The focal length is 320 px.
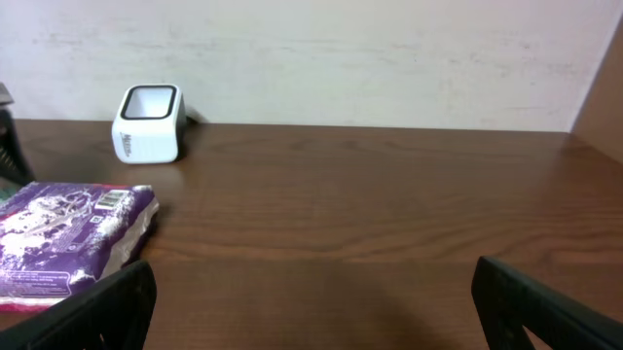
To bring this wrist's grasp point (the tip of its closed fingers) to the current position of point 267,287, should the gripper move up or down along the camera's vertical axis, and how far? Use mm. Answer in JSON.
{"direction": "down", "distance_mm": 69}

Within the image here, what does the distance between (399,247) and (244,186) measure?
21.4 cm

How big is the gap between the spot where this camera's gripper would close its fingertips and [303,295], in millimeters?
202

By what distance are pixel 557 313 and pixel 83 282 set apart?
28.4 cm

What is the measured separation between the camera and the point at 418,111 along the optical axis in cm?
60.4

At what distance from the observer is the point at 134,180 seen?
17.12 inches

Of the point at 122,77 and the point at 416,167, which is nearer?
the point at 416,167

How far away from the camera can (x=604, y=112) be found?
0.559 metres

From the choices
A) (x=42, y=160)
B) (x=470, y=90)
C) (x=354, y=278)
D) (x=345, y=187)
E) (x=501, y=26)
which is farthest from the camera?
(x=470, y=90)

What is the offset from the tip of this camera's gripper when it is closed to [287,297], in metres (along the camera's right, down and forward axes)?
(-0.018, 0.075, 0.186)

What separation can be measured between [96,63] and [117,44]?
0.182ft

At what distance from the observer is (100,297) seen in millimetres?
72

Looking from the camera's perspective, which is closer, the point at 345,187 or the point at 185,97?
the point at 345,187

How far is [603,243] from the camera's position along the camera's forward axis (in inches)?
13.88

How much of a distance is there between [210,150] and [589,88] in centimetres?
70.0

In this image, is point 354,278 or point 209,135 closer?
point 354,278

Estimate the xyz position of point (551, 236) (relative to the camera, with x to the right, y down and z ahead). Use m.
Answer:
(0.279, 0.073, 0.359)

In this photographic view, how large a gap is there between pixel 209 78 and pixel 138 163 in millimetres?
199

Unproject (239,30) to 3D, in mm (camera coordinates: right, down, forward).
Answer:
(-115, -239, 526)

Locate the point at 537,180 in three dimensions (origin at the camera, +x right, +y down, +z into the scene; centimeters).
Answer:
(34.2, 1.0, 46.7)

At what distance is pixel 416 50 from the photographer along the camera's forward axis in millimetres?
547

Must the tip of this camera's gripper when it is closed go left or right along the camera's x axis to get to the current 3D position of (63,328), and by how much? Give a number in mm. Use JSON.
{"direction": "left", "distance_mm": 47}

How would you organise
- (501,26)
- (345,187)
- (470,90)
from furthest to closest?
(470,90) → (501,26) → (345,187)

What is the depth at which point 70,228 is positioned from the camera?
0.264 meters

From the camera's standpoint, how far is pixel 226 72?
0.561 metres

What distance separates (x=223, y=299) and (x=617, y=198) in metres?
0.530

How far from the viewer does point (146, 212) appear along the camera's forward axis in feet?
1.051
